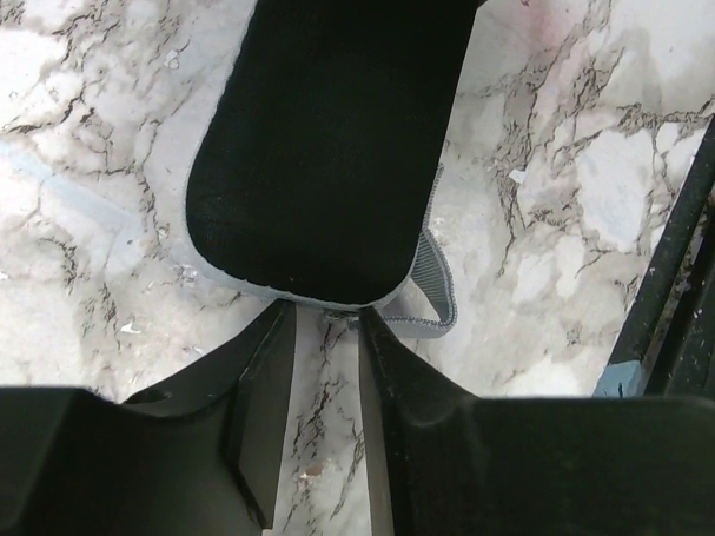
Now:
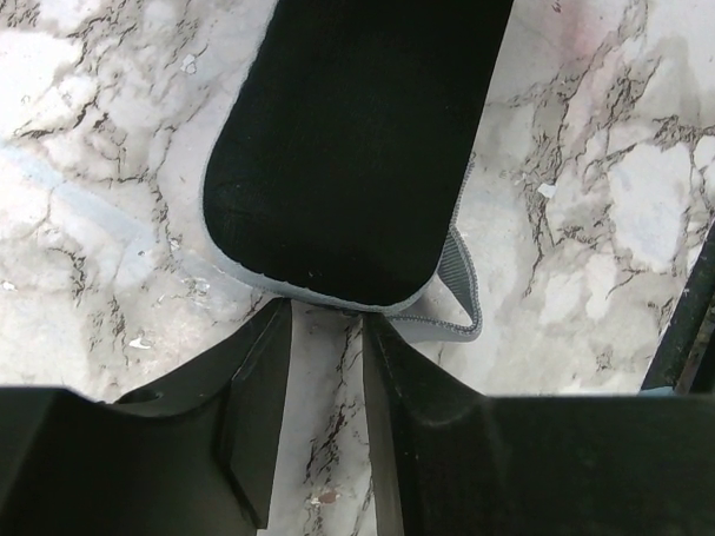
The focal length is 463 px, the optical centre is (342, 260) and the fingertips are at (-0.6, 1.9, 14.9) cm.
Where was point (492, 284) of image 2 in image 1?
[467, 266]
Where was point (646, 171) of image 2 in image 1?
[611, 156]
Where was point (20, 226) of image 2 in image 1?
[11, 218]
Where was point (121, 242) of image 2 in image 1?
[111, 231]
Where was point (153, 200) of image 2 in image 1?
[141, 191]
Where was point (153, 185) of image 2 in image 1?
[140, 177]
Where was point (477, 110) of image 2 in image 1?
[444, 115]
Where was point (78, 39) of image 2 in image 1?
[63, 36]
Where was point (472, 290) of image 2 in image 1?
[448, 287]
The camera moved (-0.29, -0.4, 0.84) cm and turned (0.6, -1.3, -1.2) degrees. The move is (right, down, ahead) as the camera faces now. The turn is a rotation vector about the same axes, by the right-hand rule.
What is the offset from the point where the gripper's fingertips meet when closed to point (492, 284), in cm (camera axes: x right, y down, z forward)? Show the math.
Match in image 1: (467, 266)
Lens distortion: small
Without the rotation = (467, 266) rotated by (-0.6, 1.3, 1.2) degrees = (478, 274)
Parallax in x = 478 - 492 = -14 px
Pixels from centre = 478 - 342 = 136 px
Depth = (focal length × move right - pixels from centre × move ahead) / parallax = (463 × (-0.29) - 136 × 0.84) / (-14) = (-134.27 - 114.24) / (-14) = -248.51 / (-14) = 17.8 cm
Right of the camera = (x - centre x) × depth / focal length = (492 - 342) × 17.8 / 463 = 5.8 cm
Down from the camera = (y - centre y) × depth / focal length = (284 - 260) × 17.8 / 463 = 0.9 cm
From the fingertips = (right, down, depth) - fingertips = (5.8, 0.9, 17.8) - (-0.6, 1.9, 14.9) = (6.4, -1.0, 2.9) cm
Is that point where the fingertips would close? no
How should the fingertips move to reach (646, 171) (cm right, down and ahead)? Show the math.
Match in image 1: (611, 156)
Lens distortion: small
Without the rotation = (611, 156) rotated by (-0.6, 1.3, 1.2) degrees = (627, 166)
Parallax in x = 627 - 646 = -19 px
Pixels from centre = 627 - 342 = 285 px
Depth = (focal length × move right - pixels from centre × move ahead) / parallax = (463 × (-0.29) - 285 × 0.84) / (-19) = (-134.27 - 239.4) / (-19) = -373.67 / (-19) = 19.7 cm
Right of the camera = (x - centre x) × depth / focal length = (646 - 342) × 19.7 / 463 = 12.9 cm
Down from the camera = (y - centre y) × depth / focal length = (171 - 260) × 19.7 / 463 = -3.8 cm
From the fingertips = (right, down, depth) - fingertips = (12.9, -3.8, 19.7) - (-0.6, 1.9, 14.9) = (13.5, -5.7, 4.8) cm
Is that point where the fingertips would close? no
